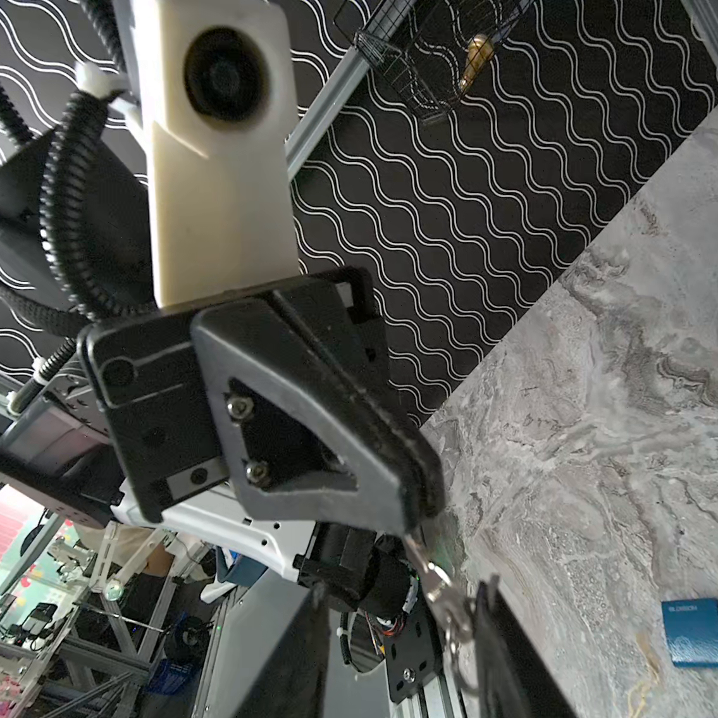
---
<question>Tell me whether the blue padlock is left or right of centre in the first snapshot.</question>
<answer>right</answer>
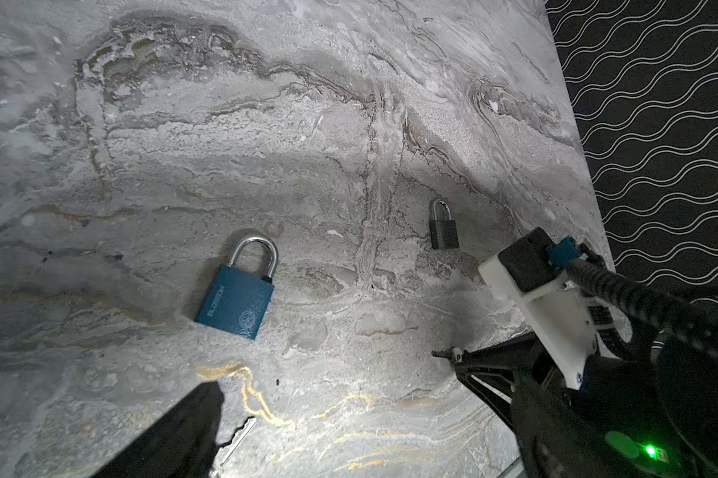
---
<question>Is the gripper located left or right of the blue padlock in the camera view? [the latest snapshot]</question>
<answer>right</answer>
